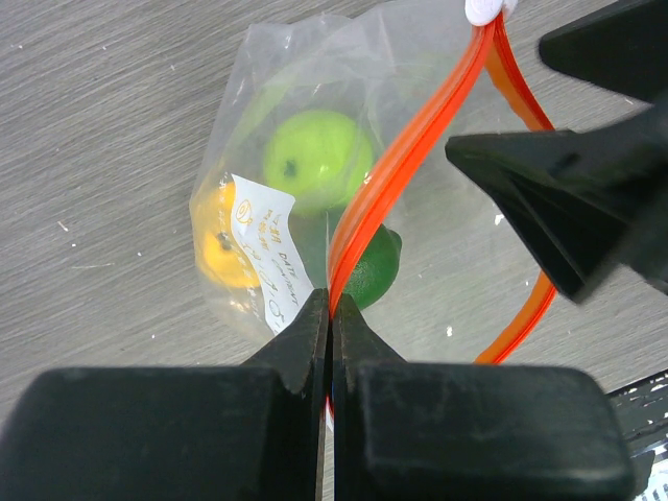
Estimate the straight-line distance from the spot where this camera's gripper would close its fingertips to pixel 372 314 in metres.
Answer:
0.215

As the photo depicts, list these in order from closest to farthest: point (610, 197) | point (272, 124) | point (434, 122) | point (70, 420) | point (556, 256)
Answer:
point (70, 420), point (610, 197), point (434, 122), point (556, 256), point (272, 124)

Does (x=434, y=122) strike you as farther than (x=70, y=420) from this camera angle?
Yes

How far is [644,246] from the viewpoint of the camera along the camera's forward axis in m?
0.094

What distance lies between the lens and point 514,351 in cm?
36.5

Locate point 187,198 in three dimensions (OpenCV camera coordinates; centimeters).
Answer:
(-12.2, -4.5, 34.1)

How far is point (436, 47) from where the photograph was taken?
0.328 metres

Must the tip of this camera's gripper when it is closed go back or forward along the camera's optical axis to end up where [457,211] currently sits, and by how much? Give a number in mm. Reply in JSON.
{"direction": "forward", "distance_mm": 197}

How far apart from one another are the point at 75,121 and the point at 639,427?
0.563 metres

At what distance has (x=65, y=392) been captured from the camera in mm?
33

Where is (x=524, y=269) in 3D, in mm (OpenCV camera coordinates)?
(165, 15, 355)

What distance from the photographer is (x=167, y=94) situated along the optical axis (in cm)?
32.9

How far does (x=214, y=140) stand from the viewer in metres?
0.334

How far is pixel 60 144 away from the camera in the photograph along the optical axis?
33.2cm

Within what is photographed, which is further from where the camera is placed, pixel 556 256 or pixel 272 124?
pixel 272 124

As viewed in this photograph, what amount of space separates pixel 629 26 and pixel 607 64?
0.057ft

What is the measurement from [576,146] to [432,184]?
0.238 m

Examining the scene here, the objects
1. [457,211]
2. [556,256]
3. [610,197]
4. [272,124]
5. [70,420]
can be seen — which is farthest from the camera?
[457,211]

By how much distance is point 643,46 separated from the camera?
0.141 meters

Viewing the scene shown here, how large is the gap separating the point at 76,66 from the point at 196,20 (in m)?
0.103

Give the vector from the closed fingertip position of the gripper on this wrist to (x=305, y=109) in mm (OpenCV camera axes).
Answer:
(-20, -130, 175)

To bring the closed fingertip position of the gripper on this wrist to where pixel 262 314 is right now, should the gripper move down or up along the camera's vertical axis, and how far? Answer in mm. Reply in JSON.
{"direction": "down", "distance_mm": 36}

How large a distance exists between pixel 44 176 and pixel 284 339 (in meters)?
0.340

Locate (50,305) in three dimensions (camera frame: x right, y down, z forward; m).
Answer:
(-0.245, 0.046, 0.351)

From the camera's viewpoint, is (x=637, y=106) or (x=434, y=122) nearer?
(x=434, y=122)

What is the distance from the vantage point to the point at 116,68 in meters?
0.325

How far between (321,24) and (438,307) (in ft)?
0.830
